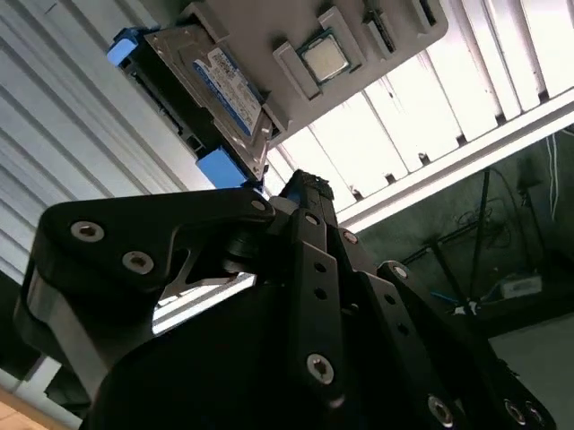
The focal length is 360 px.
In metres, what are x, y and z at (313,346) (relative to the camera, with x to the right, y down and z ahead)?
(0.005, 0.025, 0.067)

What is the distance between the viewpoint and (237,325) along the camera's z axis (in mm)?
74

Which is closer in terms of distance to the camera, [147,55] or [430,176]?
[147,55]

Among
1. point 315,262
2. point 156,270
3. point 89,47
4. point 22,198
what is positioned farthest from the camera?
point 22,198

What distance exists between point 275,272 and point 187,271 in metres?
0.026

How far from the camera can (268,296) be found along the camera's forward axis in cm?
8.6

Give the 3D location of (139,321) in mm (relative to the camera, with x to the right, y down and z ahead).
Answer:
(-30, 22, 72)

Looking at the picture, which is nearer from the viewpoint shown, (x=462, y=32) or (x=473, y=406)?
(x=473, y=406)

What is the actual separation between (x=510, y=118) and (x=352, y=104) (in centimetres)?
15.8

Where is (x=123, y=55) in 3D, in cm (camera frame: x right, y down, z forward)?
(-8.2, -8.0, 17.8)

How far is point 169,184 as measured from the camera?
15.74 inches

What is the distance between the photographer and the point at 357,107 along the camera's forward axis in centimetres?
34.7

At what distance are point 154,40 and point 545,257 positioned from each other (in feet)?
5.472

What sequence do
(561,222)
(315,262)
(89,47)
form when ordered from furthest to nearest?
(561,222), (89,47), (315,262)

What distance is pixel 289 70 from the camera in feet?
1.035

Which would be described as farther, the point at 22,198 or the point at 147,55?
the point at 22,198

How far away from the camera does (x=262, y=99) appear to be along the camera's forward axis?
32.5cm

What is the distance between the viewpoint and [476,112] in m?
0.344

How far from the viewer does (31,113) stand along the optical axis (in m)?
0.362

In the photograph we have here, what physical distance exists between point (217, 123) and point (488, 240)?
1432mm

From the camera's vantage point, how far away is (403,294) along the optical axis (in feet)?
0.361

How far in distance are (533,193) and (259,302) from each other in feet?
4.902

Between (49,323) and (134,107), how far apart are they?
12.79 inches
